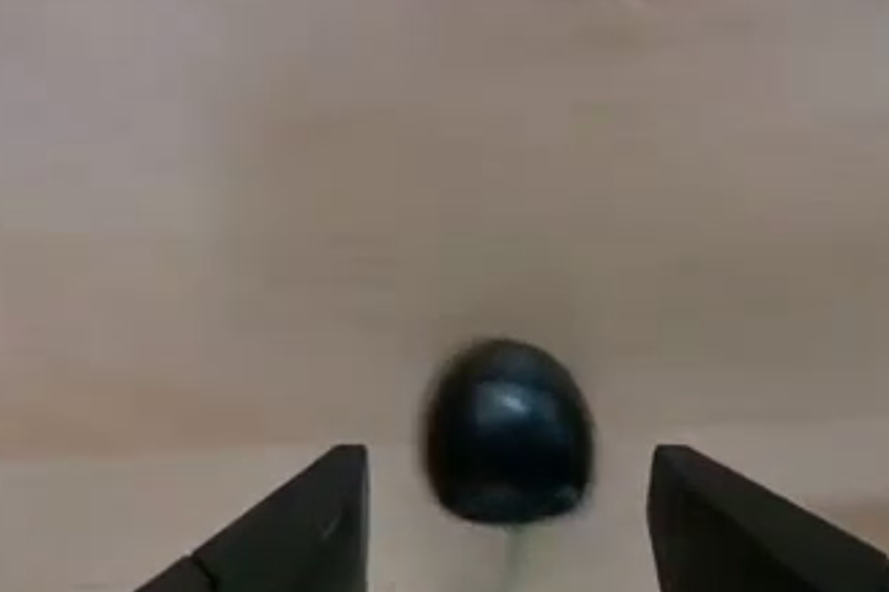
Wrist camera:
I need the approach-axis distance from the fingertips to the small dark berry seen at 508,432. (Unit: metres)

approximately 0.011 metres

